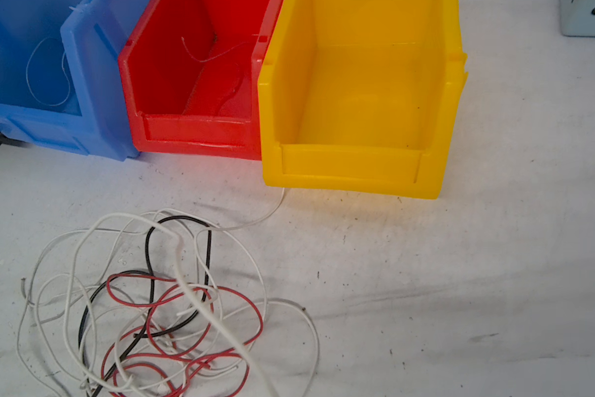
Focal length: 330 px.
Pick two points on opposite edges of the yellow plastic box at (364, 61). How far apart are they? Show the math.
Physical span ≈ 12.2 cm
Endpoints: (266, 53), (463, 69)
Span in the image = √((463 − 266)² + (69 − 53)²) = 198 px
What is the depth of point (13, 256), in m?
0.30
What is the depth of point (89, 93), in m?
0.25
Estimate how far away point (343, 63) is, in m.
0.31
